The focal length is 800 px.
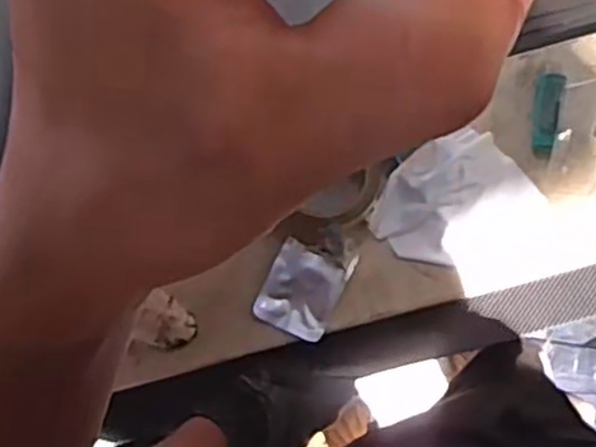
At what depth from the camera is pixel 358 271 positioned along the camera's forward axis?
0.758 m

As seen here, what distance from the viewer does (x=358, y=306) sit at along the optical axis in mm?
750

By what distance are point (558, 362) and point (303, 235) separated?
0.968 metres

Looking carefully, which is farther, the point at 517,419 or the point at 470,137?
the point at 470,137

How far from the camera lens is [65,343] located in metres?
0.179

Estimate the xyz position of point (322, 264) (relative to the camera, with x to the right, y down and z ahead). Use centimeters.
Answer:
(2.3, 4.0, 75.9)

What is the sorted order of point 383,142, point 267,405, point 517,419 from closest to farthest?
point 383,142 < point 517,419 < point 267,405

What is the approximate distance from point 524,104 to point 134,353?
0.442 metres

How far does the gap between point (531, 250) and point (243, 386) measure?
0.988 ft

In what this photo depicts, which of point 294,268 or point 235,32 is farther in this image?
point 294,268

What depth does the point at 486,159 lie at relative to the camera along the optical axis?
2.478ft

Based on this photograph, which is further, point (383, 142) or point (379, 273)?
point (379, 273)

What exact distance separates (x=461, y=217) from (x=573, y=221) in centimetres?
10.5

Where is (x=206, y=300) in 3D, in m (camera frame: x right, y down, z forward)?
(-0.088, 0.074, 0.766)

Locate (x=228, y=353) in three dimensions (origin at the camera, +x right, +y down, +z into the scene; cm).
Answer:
(-6.6, 12.4, 75.4)

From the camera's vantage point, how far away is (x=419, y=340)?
0.789 m

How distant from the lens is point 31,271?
16.1cm

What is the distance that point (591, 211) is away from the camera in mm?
749

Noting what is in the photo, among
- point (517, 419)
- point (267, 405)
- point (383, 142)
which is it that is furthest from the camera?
point (267, 405)

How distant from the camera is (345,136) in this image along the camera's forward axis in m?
0.118

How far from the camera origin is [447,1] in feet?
0.360

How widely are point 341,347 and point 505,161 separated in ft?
0.766

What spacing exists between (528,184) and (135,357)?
406mm
